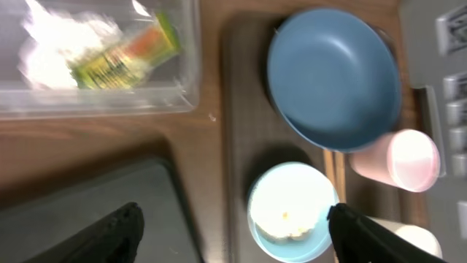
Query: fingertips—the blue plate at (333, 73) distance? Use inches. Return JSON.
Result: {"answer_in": 14}
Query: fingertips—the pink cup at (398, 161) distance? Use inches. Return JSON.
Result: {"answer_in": 11}
